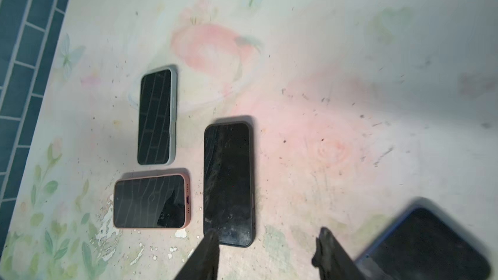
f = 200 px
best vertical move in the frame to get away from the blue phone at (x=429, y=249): up
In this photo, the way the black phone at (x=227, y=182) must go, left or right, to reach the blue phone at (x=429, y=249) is right.
